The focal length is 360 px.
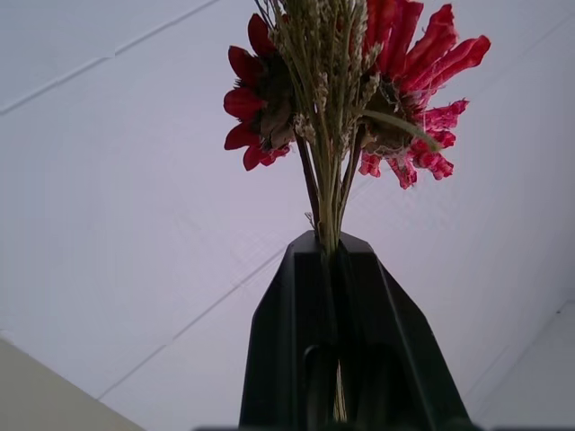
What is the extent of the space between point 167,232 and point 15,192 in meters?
0.183

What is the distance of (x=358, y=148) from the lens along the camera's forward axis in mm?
101

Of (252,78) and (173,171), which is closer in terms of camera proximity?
(252,78)

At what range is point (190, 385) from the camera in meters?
0.628

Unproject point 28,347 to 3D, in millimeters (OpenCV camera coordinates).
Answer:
(-343, 175, 465)

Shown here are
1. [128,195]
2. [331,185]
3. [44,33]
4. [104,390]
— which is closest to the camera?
[331,185]

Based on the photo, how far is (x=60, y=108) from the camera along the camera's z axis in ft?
1.300

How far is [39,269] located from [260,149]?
455mm

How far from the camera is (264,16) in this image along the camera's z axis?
4.15 inches

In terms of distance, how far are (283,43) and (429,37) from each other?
41 mm

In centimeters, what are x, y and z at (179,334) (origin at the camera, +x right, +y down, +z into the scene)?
(-17.6, 19.4, 57.9)

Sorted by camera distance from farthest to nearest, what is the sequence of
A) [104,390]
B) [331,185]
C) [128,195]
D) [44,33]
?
1. [104,390]
2. [128,195]
3. [44,33]
4. [331,185]

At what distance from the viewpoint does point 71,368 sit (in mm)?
505

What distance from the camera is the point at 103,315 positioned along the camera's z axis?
502 mm

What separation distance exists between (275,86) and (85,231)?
437 mm

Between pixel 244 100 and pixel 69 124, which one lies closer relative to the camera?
pixel 244 100

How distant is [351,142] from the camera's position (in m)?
0.097

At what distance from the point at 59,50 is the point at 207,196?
0.245m

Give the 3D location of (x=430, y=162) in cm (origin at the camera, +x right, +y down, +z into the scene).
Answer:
(4.5, -1.7, 11.0)

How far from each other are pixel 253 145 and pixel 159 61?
39.4 centimetres

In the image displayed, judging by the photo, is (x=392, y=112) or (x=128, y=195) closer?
(x=392, y=112)

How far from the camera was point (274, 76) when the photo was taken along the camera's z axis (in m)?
0.101

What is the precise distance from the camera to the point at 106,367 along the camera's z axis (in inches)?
21.01
